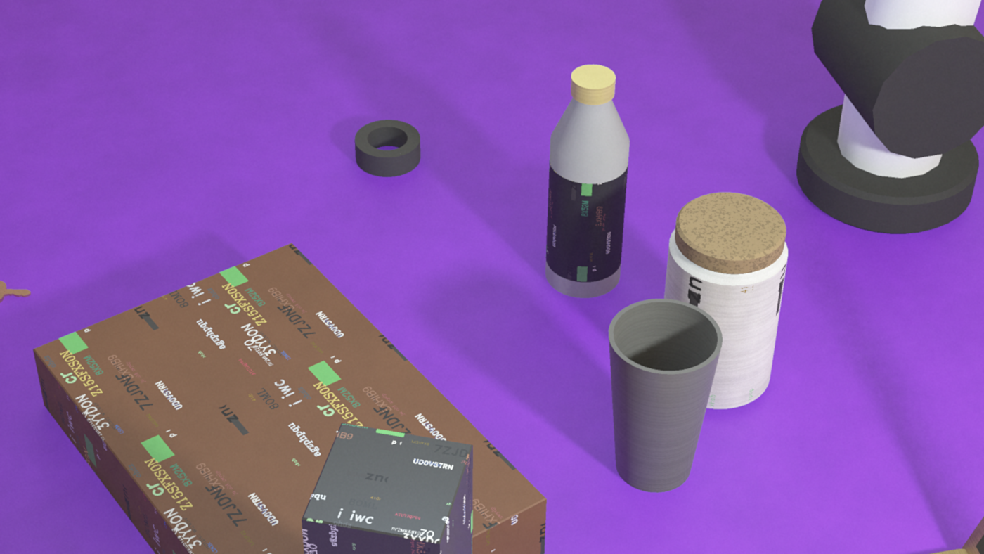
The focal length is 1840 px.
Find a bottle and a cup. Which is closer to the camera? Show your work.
Bottle: at (587, 188), depth ≈ 126.9 cm
Cup: at (658, 397), depth ≈ 111.9 cm
Depths: 111.9 < 126.9
Answer: cup
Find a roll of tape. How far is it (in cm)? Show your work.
Pixel: (389, 158)
Edges: (355, 148), (419, 148)
Size in pixels = 419 - 355 = 64 px
Actual size ≈ 5.1 cm
Distance = focal length × actual size / size in pixels = 1840 × 5.1 / 64 = 146.6 cm
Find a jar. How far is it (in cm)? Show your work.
Pixel: (732, 285)
Edges: (713, 408), (733, 192)
Size in pixels = √((733 - 713)² + (408 - 192)²) = 217 px
Actual size ≈ 14.7 cm
Distance = focal length × actual size / size in pixels = 1840 × 14.7 / 217 = 124.6 cm
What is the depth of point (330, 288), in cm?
125.6
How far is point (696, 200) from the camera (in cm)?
120.3
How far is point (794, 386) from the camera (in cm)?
126.3
